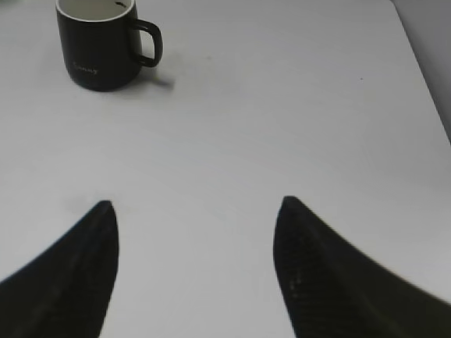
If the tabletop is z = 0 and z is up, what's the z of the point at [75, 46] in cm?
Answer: 5.6
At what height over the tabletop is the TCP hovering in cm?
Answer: 20.0
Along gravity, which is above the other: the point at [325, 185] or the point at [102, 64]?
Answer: point at [102, 64]
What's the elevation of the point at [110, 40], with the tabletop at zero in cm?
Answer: 6.4
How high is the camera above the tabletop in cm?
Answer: 31.1
